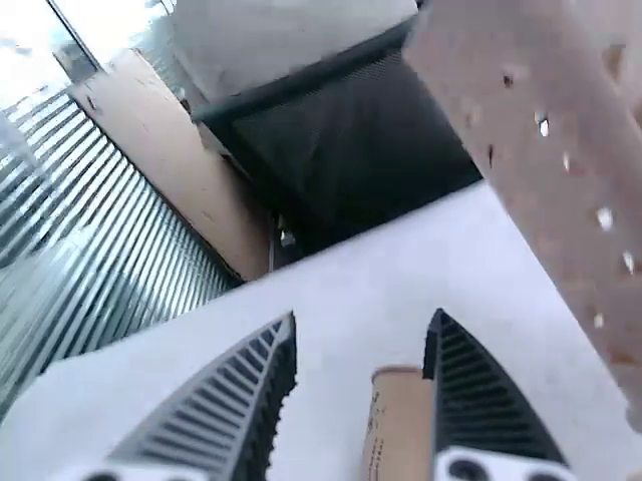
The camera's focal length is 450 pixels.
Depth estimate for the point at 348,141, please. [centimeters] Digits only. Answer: 72.8
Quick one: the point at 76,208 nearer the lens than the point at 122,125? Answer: yes
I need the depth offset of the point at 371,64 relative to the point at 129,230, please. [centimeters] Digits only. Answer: -34.6
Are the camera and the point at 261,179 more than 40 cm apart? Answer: yes
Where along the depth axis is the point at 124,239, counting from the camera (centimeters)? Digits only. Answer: 95.3
